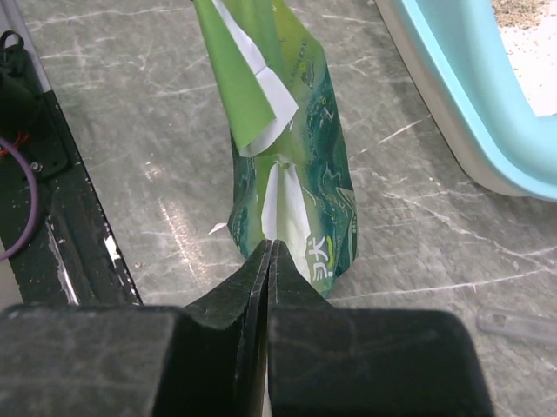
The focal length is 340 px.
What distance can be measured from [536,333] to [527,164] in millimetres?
191

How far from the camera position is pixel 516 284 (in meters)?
0.373

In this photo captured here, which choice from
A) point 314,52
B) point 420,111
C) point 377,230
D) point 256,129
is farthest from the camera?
point 420,111

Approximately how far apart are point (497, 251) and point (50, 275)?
1.671 feet

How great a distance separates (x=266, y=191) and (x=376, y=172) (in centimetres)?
28.7

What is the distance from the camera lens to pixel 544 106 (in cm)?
41.4

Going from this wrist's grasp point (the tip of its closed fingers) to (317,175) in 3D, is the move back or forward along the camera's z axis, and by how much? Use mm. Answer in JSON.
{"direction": "forward", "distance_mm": 125}

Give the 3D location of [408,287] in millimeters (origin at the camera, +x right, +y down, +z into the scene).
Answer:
(136, 90, 376)

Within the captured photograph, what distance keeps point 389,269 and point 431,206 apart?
0.294 feet

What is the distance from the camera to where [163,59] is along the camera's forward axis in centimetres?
45.3

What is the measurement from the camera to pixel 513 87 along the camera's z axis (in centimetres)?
29.4

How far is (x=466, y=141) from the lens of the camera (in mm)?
352

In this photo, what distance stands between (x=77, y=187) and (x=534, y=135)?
1.598 ft

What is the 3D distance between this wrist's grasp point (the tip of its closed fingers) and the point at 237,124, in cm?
5.5

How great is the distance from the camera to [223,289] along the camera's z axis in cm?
9.2

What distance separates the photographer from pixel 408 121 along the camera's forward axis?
0.420m

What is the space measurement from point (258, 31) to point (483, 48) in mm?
253

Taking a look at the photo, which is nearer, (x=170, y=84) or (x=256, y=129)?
(x=256, y=129)

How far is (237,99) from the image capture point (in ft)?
0.458

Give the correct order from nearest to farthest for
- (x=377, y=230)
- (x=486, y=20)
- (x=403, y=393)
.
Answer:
1. (x=403, y=393)
2. (x=486, y=20)
3. (x=377, y=230)

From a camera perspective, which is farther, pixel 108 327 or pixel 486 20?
pixel 486 20

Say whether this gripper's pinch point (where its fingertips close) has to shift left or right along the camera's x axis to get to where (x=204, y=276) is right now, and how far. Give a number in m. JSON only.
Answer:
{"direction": "left", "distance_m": 0.086}

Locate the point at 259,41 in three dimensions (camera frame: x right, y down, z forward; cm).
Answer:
(-1.0, -6.7, 13.7)

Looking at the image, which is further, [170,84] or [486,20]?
[170,84]

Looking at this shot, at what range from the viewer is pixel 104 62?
0.456 meters

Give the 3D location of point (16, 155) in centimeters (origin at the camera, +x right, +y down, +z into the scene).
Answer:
(-33.0, -6.4, 41.5)

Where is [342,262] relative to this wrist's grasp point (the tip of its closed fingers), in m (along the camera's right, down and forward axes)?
(0.053, 0.028, 0.137)
